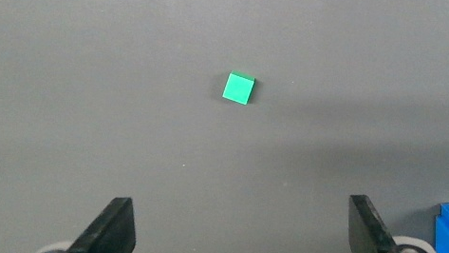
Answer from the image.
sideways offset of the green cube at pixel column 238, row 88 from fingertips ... 29 mm left.
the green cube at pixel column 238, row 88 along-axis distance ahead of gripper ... 361 mm.
